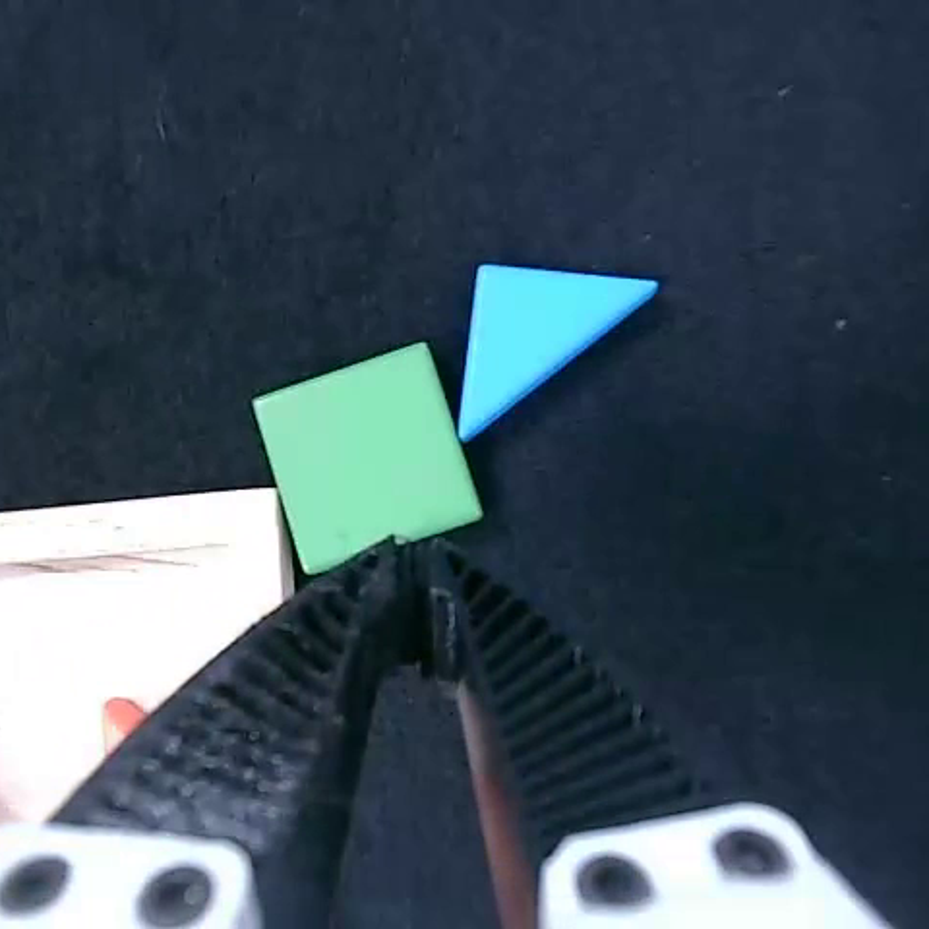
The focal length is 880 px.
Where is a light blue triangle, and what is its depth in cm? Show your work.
Location: (533, 329)
Endpoints: (484, 265), (563, 366)
Size in pixels = sqrt((563 - 484)^2 + (366 - 265)^2) = 128 px
Actual size ≈ 2.5 cm
Distance = focal length * actual size / size in pixels = 880 * 2.5 / 128 = 17.2 cm
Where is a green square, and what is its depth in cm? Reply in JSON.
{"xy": [364, 455], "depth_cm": 16.7}
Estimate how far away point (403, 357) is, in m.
0.17
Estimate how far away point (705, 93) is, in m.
0.18
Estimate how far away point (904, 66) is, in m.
0.18
